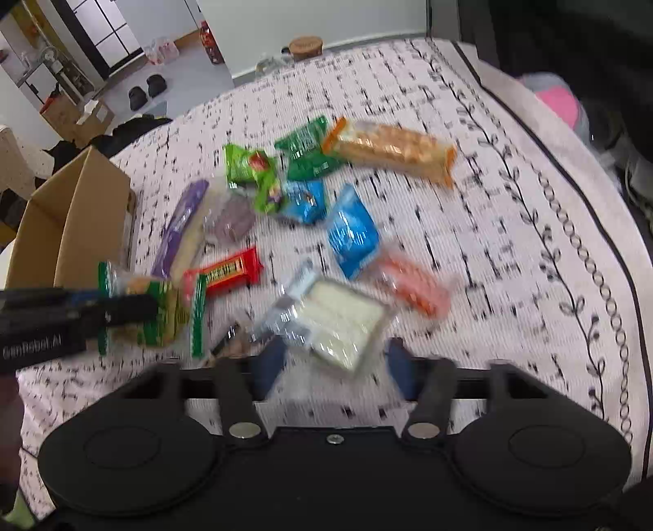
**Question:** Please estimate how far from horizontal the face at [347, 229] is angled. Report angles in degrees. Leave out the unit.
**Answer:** 4

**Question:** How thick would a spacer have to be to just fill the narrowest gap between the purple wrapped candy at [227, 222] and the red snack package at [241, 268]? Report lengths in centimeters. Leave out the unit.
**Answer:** 1.3

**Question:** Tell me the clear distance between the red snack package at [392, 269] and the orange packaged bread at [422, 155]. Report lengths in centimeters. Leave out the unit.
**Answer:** 6.0

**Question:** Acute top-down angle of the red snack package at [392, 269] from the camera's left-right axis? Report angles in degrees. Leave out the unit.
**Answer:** 45

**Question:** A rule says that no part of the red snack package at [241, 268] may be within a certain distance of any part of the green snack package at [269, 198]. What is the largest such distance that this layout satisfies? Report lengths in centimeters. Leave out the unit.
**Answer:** 2.6

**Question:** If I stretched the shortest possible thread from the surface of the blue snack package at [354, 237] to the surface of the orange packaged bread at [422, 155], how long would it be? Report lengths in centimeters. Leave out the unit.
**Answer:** 2.9

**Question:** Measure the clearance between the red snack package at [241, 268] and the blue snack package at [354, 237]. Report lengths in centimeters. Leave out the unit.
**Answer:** 5.5

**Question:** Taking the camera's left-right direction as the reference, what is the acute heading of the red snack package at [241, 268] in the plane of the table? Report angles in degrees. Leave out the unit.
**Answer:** 18

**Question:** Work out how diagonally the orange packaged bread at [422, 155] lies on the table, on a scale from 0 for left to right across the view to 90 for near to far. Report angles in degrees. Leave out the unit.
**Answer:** 20

